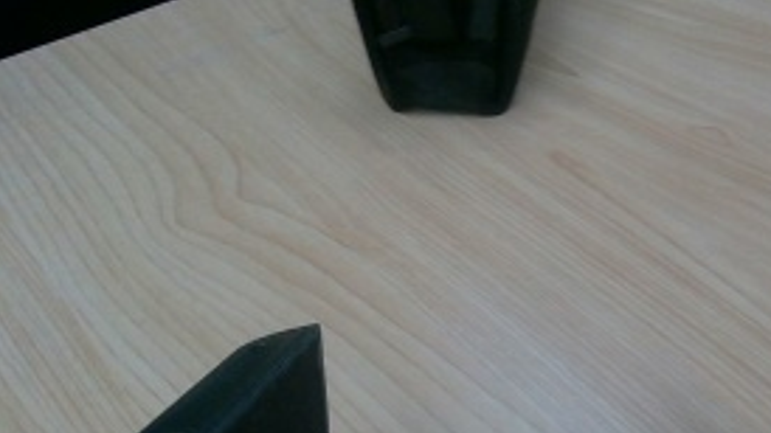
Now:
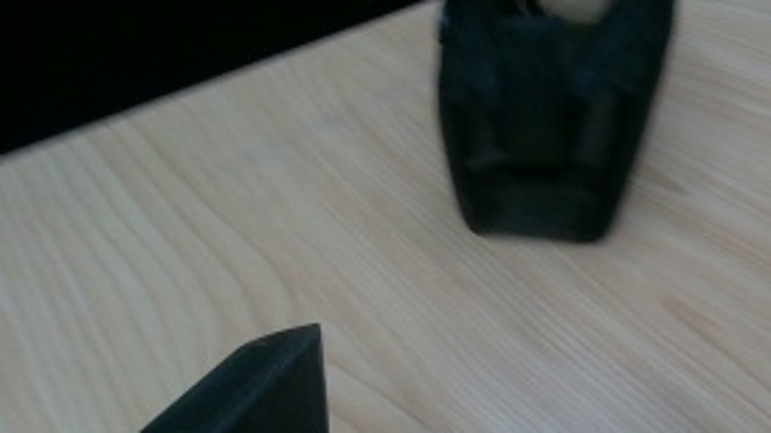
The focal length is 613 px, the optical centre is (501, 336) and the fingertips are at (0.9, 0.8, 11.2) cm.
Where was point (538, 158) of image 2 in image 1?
[439, 32]
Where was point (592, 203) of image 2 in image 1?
[491, 78]
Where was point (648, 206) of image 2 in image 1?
[543, 86]
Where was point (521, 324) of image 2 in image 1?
[435, 179]
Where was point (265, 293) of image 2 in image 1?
[217, 162]
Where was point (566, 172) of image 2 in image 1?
[465, 47]
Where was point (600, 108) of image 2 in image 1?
out of view
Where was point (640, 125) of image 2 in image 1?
[531, 9]
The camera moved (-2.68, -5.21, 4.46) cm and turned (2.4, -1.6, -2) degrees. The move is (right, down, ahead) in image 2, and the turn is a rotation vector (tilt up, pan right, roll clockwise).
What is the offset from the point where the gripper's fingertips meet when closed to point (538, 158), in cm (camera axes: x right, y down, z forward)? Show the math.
In image 1: (439, 32)
Lens distortion: small
Corrected for the turn = (439, 32) rotated by (-2.4, 1.6, 2) degrees = (467, 62)
Disparity in y = 62 - 158 = -96 px
Pixels from centre = 62 - 336 = -274 px
Depth = (focal length * move down - pixels from centre * move ahead) / disparity = (613 * (-5.21) - (-274) * 4.46) / (-96) = (-3193.73 - (-1222.04)) / (-96) = -1971.69 / (-96) = 20.5 cm
Right of the camera = (x - centre x) * depth / focal length = (538 - 501) * 20.5 / 613 = 1.2 cm
Down from the camera = (y - centre y) * depth / focal length = (158 - 336) * 20.5 / 613 = -6.0 cm
Offset = (right, down, depth) - fingertips = (1.2, -6.0, 20.5) - (0.9, 0.8, 11.2) = (0.3, -6.8, 9.3) cm
If I closed now, would that point be between the fingertips? no
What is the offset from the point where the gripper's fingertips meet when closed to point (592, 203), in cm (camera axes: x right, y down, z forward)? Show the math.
In image 1: (491, 78)
Lens distortion: small
Corrected for the turn = (491, 78) rotated by (-2.4, 1.6, 2) degrees = (517, 108)
Disparity in y = 108 - 203 = -95 px
Pixels from centre = 108 - 336 = -228 px
Depth = (focal length * move down - pixels from centre * move ahead) / disparity = (613 * (-5.21) - (-228) * 4.46) / (-95) = (-3193.73 - (-1016.88)) / (-95) = -2176.85 / (-95) = 22.9 cm
Right of the camera = (x - centre x) * depth / focal length = (592 - 501) * 22.9 / 613 = 3.4 cm
Down from the camera = (y - centre y) * depth / focal length = (203 - 336) * 22.9 / 613 = -5.0 cm
Offset = (right, down, depth) - fingertips = (3.4, -5.0, 22.9) - (0.9, 0.8, 11.2) = (2.5, -5.8, 11.7) cm
If I closed now, would that point be between the fingertips? no
